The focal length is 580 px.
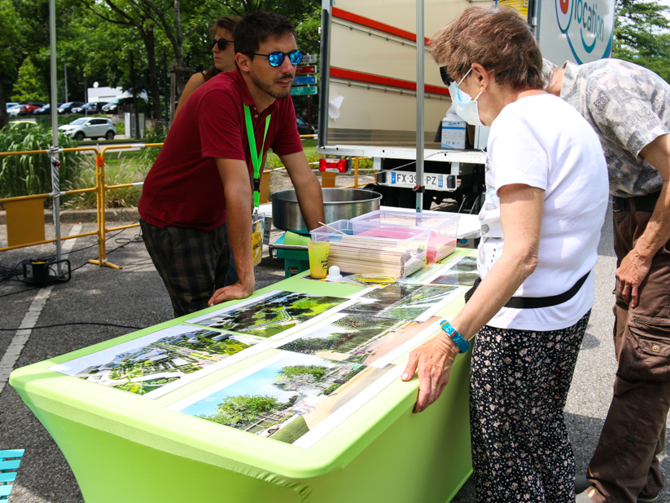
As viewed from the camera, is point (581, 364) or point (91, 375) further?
point (581, 364)

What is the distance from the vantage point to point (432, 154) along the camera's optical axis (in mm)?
6595

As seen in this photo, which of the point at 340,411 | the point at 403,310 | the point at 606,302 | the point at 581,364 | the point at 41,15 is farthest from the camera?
the point at 41,15

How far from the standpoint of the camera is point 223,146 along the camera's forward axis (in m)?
2.14

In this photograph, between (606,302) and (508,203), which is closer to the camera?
(508,203)

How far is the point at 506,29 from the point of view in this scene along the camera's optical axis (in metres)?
1.49

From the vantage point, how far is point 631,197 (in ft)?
6.93

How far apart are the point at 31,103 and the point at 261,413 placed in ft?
169

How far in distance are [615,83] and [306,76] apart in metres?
2.14

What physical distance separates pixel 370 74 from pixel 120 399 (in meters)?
6.77

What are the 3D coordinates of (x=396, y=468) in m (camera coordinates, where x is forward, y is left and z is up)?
(1.55, -0.16, -0.58)

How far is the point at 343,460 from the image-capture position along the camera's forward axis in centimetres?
115

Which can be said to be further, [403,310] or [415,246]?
[415,246]

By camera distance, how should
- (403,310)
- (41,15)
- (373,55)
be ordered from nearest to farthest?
(403,310) → (373,55) → (41,15)

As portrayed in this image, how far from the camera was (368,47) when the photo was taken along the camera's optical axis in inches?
289

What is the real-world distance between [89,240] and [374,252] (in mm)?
5901

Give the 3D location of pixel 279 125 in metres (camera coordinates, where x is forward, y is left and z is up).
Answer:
(2.66, 0.25, 0.58)

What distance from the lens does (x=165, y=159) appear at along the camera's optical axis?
2.37 meters

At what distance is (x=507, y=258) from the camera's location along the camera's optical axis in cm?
145

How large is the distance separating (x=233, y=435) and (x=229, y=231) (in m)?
1.09

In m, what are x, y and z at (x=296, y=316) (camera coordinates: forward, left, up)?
(1.98, 0.13, -0.22)

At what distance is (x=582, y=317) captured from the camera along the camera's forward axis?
1.70 m

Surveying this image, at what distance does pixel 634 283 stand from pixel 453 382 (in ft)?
2.62
